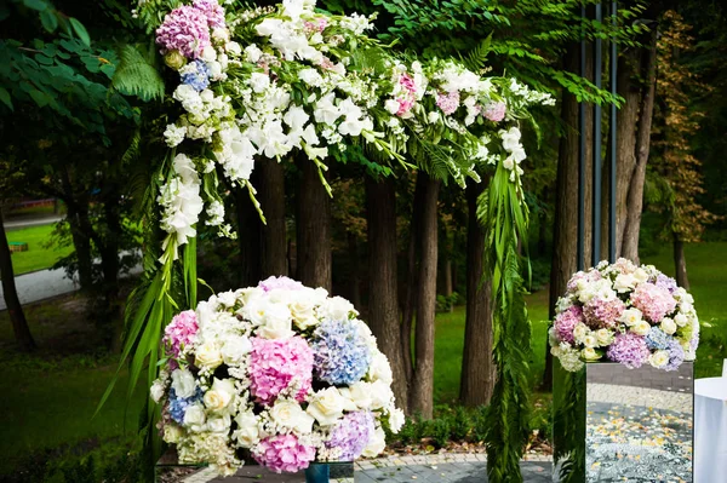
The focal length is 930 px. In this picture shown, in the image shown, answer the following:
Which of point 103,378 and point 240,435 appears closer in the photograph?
point 240,435

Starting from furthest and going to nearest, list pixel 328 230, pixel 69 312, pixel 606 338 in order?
1. pixel 69 312
2. pixel 328 230
3. pixel 606 338

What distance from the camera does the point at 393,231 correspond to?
9.59m

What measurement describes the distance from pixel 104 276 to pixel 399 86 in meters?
12.5

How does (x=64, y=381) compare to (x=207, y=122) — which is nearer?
(x=207, y=122)

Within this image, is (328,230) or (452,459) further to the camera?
(328,230)

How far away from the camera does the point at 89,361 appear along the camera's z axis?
16.5m

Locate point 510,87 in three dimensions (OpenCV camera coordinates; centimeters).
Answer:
(80, -84, 505)

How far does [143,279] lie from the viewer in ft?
12.9

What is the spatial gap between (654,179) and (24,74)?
518 inches

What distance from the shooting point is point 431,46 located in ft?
23.9

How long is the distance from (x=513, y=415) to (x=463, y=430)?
2.08 m

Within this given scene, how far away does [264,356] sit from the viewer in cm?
300

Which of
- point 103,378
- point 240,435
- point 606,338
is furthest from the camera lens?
point 103,378

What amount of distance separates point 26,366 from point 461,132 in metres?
13.6

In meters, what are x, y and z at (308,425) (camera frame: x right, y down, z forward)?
(-0.18, 0.60, 3.00)

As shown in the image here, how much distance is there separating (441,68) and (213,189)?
1478 millimetres

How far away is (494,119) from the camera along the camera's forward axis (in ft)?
16.4

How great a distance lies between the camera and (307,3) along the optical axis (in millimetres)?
4164

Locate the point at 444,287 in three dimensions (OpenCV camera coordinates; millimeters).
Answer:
(1818, 1039, 20906)

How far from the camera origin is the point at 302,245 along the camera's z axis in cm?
883

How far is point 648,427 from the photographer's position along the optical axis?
514cm

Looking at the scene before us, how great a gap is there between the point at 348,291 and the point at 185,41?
1468 centimetres
